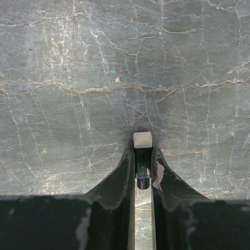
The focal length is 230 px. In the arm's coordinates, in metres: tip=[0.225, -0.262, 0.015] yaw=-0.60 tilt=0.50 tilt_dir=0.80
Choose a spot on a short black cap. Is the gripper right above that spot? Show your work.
Short black cap: pixel (143, 169)
Spot straight below the gripper: (143, 150)
Gap right in the picture ≈ -0.003 m
Gap up in the picture ≈ 0.015 m, ignoring height (the point only appears below the landing spot because of the viewpoint)
Picture right, in the arm's axes = (cos(yaw), sin(yaw)) = (cos(-0.60), sin(-0.60)) = (0.825, -0.565)
Picture up, in the arm's axes = (-sin(yaw), cos(yaw)) = (0.565, 0.825)
Move = gap right × picture right + gap up × picture up = -0.003 × (0.825, -0.565) + 0.015 × (0.565, 0.825) = (0.006, 0.014) m
Target = tip + move = (0.225, -0.262) + (0.006, 0.014) = (0.231, -0.248) m
Distance to move = √(0.006² + 0.014²) = 0.015 m
Lined up (within 0.02 m)? 0.015 < 0.02, so yes
